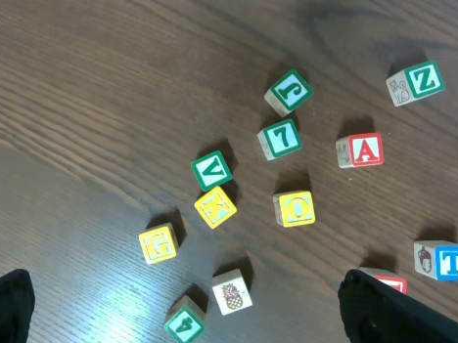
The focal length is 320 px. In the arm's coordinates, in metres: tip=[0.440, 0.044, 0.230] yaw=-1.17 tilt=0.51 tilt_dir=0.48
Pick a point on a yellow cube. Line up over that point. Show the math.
Yellow cube: at (216, 209)
Where the gripper would land: (191, 220)
Gap right in the image ≈ 0.024 m
Gap up in the image ≈ 0.013 m
Image right, in the arm's axes = (cos(yaw), sin(yaw)) = (cos(-1.17), sin(-1.17)) = (0.390, -0.921)
Image up, in the arm's axes = (-sin(yaw), cos(yaw)) = (0.921, 0.390)
Move = gap right × image right + gap up × image up = 0.024 × (0.390, -0.921) + 0.013 × (0.921, 0.390) = (0.021, -0.017) m
New position = tip + move = (0.440, 0.044) + (0.021, -0.017) = (0.461, 0.027) m
Distance to move = √(0.021² + (-0.017)²) = 0.027 m
Lined up before the move (within 0.02 m)? 0.027 ≥ 0.02, so no
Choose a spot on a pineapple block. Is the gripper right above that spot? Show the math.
Pineapple block: at (230, 288)
Where the gripper would land: (191, 220)
Gap right in the image ≈ 0.037 m
Gap up in the image ≈ -0.060 m
Image right, in the arm's axes = (cos(yaw), sin(yaw)) = (cos(-1.17), sin(-1.17)) = (0.390, -0.921)
Image up, in the arm's axes = (-sin(yaw), cos(yaw)) = (0.921, 0.390)
Move = gap right × image right + gap up × image up = 0.037 × (0.390, -0.921) + (-0.060) × (0.921, 0.390) = (-0.041, -0.057) m
New position = tip + move = (0.440, 0.044) + (-0.041, -0.057) = (0.399, -0.013) m
Distance to move = √((-0.041)² + (-0.057)²) = 0.070 m
Lined up (within 0.02 m)? 0.070 ≥ 0.02, so no
